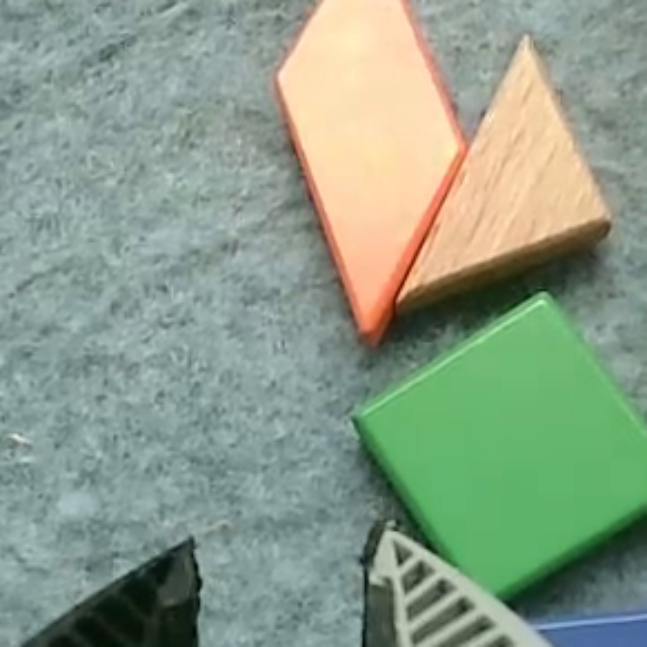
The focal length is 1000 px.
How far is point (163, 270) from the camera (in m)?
0.175
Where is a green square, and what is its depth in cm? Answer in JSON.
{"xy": [521, 445], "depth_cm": 14.6}
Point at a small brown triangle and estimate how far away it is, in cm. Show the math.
Pixel: (510, 192)
Endpoints: (459, 173), (596, 239)
Apparent size = sqrt((596 - 459)^2 + (239 - 173)^2) = 152 px
Actual size ≈ 2.3 cm
Depth = focal length * actual size / apparent size = 1000 * 2.3 / 152 = 15.1 cm
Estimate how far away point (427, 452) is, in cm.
14.8
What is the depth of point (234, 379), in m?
0.167
